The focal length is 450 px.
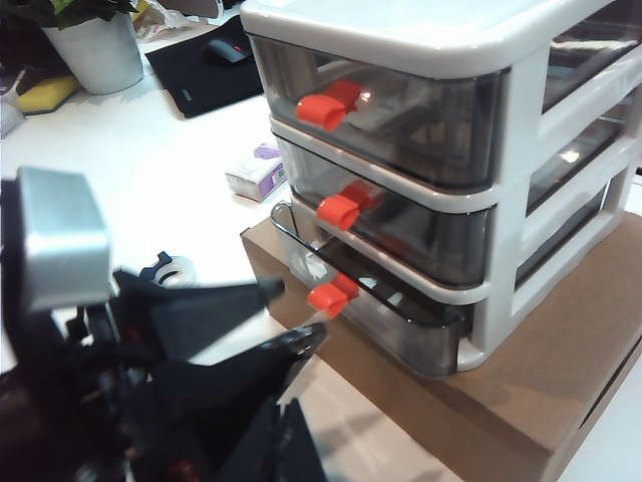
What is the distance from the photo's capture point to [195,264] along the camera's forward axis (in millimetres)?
458

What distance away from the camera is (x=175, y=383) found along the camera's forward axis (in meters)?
0.18

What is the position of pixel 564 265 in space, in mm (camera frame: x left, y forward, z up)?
(-131, 252, -14)

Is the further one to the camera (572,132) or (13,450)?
(572,132)

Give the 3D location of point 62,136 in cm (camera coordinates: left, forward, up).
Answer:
(43.7, 75.8, 17.1)

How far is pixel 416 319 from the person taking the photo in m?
0.21

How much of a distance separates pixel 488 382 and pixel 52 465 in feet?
0.60

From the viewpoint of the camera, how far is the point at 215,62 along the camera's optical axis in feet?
2.74

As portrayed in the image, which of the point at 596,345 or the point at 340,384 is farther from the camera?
the point at 340,384

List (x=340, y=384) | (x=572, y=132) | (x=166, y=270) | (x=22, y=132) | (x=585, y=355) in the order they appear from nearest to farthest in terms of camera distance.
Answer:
(x=572, y=132)
(x=585, y=355)
(x=340, y=384)
(x=166, y=270)
(x=22, y=132)

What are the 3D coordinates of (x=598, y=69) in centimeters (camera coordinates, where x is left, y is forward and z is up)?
(-11.7, 19.7, 7.3)

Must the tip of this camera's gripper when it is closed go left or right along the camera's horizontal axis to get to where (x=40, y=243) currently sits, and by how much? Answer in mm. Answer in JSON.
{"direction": "left", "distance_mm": 75}

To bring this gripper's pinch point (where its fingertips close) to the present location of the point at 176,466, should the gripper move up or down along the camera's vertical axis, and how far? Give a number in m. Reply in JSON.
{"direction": "down", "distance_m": 0.046}

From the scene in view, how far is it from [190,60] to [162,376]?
2.659 feet

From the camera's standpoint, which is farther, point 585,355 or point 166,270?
point 166,270

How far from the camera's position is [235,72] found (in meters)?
0.79

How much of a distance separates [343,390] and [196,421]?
17.0 cm

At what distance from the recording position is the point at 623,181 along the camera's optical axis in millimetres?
255

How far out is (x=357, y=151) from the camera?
19.9cm

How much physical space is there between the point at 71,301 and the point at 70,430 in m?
0.05

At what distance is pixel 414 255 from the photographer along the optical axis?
208mm

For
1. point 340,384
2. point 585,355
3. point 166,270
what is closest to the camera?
point 585,355

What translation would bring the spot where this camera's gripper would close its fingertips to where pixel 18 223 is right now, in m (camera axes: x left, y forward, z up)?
(0.083, 0.041, 0.042)

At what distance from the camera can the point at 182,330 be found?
0.751ft

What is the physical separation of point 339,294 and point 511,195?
0.11m

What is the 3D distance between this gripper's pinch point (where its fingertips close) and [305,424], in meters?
0.01

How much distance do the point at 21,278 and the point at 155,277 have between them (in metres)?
0.32
